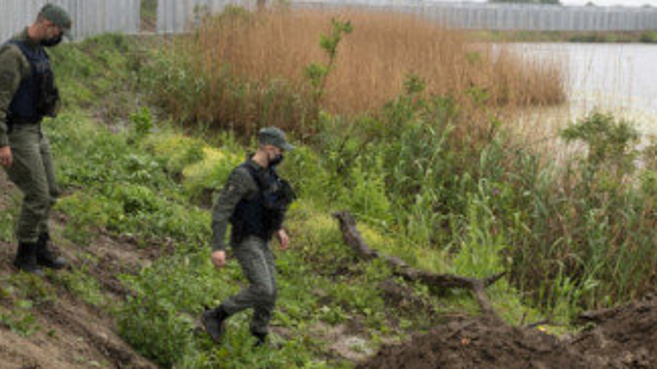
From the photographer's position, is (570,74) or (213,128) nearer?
(570,74)

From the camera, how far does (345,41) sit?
15794mm

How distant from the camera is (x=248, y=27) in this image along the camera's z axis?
55.2 ft

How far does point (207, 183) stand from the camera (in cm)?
1026

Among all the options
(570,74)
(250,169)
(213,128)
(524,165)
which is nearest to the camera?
(250,169)

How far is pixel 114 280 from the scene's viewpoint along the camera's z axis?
6.55 meters

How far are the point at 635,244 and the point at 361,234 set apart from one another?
2.34 metres

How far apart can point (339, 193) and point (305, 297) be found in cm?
283

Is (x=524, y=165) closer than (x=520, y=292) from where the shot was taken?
No

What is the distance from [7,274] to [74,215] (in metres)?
2.54

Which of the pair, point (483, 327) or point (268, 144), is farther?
point (268, 144)

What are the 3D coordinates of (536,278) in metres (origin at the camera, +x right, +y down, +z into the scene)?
(1.82, 0.83, 8.75)

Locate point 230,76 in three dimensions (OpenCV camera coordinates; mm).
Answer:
(-1520, -1673, 15008)

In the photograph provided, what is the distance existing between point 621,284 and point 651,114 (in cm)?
328

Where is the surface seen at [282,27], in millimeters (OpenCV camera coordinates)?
(-784, -2681, 16639)

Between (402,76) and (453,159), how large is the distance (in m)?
2.72

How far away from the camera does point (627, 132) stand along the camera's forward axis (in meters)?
9.45

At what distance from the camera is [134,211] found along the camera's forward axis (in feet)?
28.2

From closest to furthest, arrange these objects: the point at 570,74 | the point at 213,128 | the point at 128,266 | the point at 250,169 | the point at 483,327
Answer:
the point at 483,327 < the point at 250,169 < the point at 128,266 < the point at 570,74 < the point at 213,128

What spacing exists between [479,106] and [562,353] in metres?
7.18

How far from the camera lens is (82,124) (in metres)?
11.9

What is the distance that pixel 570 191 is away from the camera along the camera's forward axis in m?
9.50

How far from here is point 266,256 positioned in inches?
233
